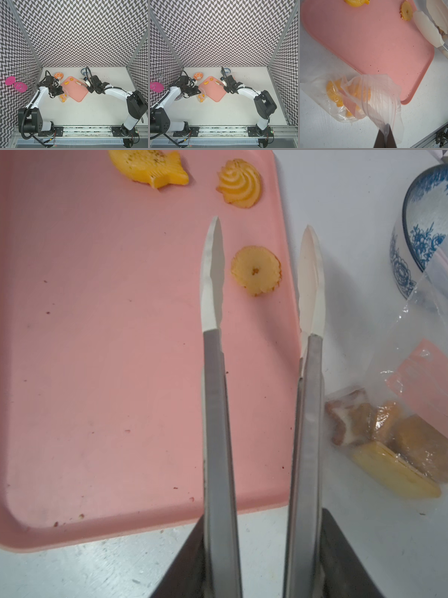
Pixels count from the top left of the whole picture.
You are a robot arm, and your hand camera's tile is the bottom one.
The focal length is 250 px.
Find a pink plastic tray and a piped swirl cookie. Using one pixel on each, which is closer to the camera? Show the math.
Pink plastic tray: pixel (106, 391), depth ≈ 18.1 cm
Piped swirl cookie: pixel (238, 183), depth ≈ 22.3 cm
Depths: 18.1 < 22.3
Closer: pink plastic tray
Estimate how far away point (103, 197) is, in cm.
21.3
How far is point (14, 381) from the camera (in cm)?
17.5
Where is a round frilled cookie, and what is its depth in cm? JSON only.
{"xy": [255, 270], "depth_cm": 21.6}
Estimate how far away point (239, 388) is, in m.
0.196
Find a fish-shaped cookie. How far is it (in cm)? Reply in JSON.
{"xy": [147, 166], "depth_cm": 21.1}
